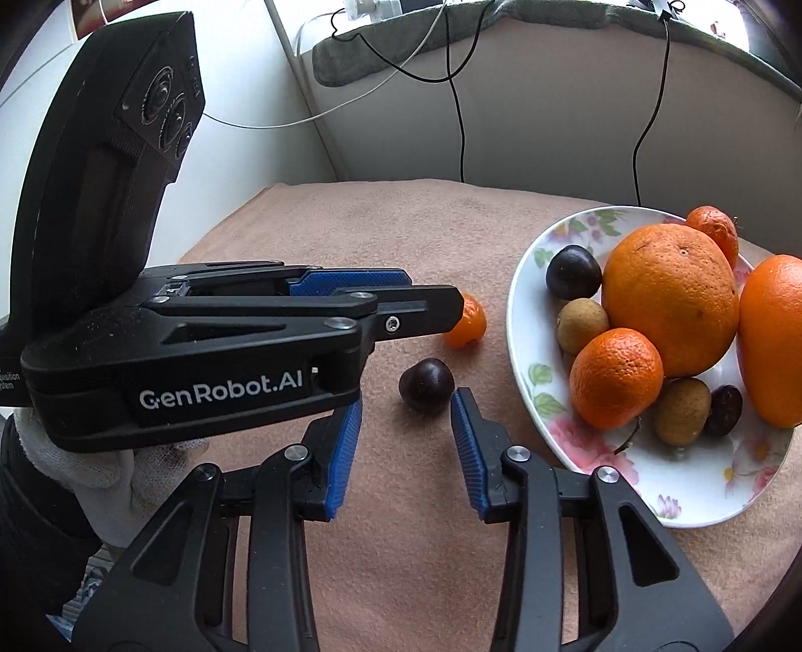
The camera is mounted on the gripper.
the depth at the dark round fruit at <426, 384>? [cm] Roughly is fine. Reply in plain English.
The camera is 13 centimeters from the dark round fruit at <426, 384>.
